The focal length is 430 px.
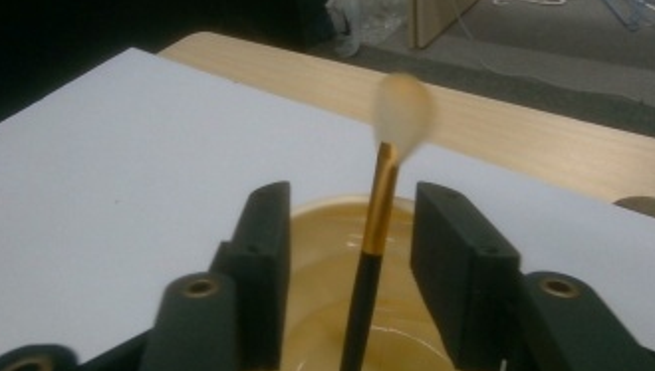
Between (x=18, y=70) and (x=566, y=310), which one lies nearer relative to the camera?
(x=566, y=310)

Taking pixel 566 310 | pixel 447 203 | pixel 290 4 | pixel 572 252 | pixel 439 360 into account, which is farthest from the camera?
pixel 290 4

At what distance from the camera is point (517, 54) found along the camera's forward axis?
5.397 feet

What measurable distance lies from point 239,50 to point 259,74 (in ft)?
0.240

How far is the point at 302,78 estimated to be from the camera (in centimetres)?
44.8

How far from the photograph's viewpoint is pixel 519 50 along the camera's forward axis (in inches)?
65.20

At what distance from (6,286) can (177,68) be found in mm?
276

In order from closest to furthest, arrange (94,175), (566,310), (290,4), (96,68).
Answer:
1. (566,310)
2. (94,175)
3. (96,68)
4. (290,4)

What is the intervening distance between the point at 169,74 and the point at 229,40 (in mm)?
117

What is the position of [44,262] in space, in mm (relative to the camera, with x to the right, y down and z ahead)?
(-195, 53, 289)

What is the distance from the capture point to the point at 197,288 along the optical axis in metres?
0.069

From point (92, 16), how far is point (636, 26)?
1.858 metres

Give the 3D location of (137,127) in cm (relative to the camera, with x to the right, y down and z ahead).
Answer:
(-17.6, -5.3, 39.4)

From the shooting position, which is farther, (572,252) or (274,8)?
(274,8)

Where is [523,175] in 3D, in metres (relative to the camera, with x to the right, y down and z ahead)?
(0.125, -0.006, 0.280)

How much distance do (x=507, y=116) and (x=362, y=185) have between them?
15.0cm

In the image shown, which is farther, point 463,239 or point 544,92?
point 544,92

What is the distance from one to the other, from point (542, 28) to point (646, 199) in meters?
1.727

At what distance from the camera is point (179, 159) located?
350 mm

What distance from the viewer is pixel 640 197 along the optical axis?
0.920ft

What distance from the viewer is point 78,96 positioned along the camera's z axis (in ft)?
1.496

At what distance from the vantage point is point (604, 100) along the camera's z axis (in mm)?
1390

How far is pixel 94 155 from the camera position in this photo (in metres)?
0.372
